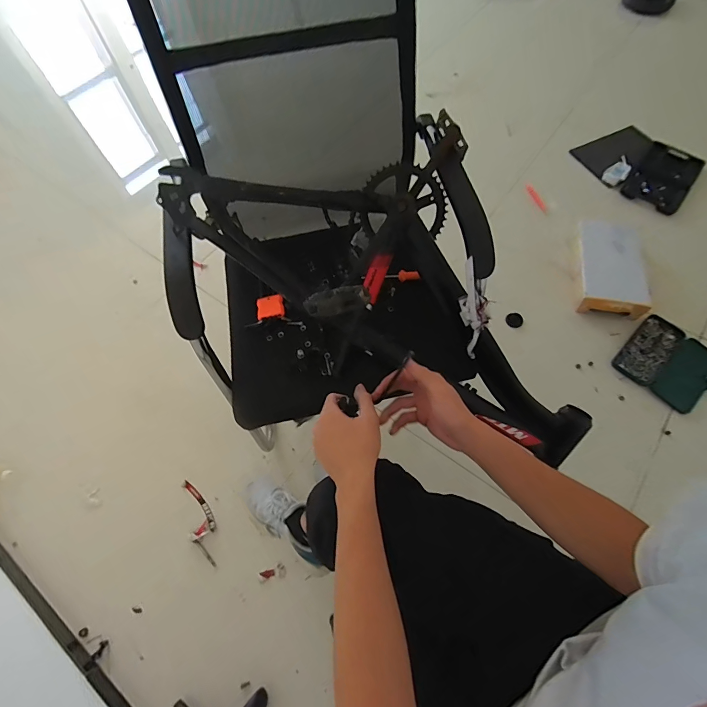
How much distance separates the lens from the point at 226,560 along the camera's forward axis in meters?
1.013

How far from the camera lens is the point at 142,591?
0.993 metres

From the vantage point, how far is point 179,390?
3.916 feet

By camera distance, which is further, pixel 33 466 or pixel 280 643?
pixel 33 466

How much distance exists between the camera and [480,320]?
2.021 feet

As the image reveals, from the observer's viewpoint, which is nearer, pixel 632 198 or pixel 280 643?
pixel 280 643

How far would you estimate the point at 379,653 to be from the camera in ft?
1.132

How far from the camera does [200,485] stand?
109.0 cm

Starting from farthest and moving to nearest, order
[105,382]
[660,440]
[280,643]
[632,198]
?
[632,198] → [105,382] → [660,440] → [280,643]

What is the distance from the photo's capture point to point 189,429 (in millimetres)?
1136

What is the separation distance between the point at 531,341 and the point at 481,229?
28.42 inches

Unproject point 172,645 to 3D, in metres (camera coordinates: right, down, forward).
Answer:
(-0.444, 0.717, 0.933)

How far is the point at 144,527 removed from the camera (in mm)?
1050

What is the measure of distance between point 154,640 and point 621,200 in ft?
6.909

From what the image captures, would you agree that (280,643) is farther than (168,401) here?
No

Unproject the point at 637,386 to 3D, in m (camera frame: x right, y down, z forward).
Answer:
(0.874, 0.101, 1.168)

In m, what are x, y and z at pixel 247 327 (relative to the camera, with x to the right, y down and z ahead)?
(-0.209, -0.052, 0.753)

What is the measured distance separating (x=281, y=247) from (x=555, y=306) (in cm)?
99.4

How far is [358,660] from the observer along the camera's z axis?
1.107ft

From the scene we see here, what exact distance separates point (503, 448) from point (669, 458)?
956 mm

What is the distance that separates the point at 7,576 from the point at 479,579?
1169 millimetres

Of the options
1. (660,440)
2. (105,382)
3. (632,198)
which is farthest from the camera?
(632,198)

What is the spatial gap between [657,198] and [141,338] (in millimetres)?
1962
